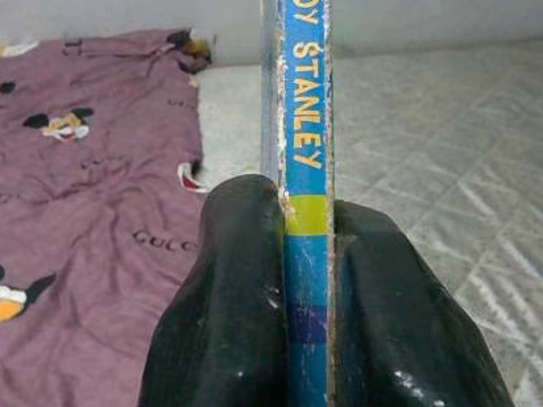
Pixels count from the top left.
Not the pixel distance, the real one: how far is the point at (407,86) from the point at (120,153)?
approx. 625 millimetres
Not the pixel distance, the real one: how far is the point at (3,332) from the point at (67,269)?
approx. 106 millimetres
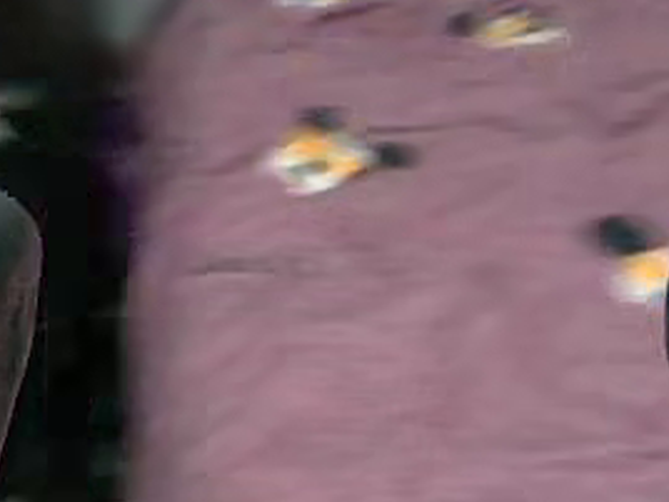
Not the pixel distance, the real one: how far is the point at (245,263) from the point at (527,203)?
approx. 242 millimetres
Not the pixel distance, the real one: how far is the point at (413,358) from the point at (500,151)?
approx. 292 millimetres
